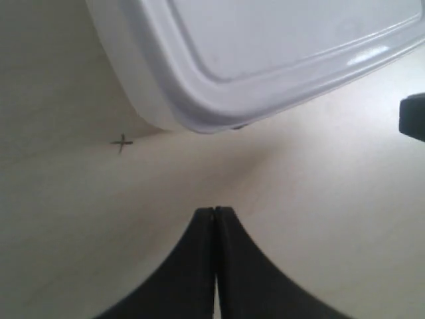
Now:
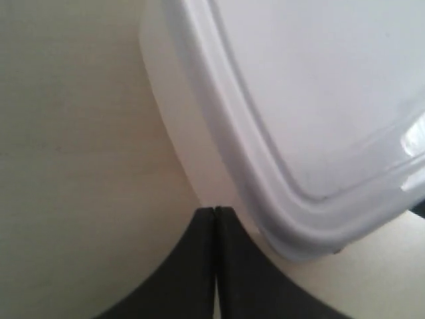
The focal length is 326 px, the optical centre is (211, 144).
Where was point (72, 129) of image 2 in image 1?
out of view
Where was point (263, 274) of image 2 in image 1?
on the gripper
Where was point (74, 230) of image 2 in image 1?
out of view
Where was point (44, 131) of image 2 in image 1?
out of view
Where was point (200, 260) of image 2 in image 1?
on the gripper
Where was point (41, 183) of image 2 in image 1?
out of view
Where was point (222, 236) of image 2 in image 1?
on the gripper
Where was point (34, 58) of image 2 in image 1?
out of view
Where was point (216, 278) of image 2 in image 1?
on the gripper
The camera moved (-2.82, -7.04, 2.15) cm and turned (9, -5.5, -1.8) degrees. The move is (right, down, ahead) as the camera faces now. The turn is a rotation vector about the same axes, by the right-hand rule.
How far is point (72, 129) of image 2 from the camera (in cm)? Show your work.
Match in image 1: out of view, so can't triangulate
Depth ≈ 14.4 cm
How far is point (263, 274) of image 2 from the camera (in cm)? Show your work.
Match in image 1: it moves with the camera, so can't triangulate
Depth ≈ 7.4 cm
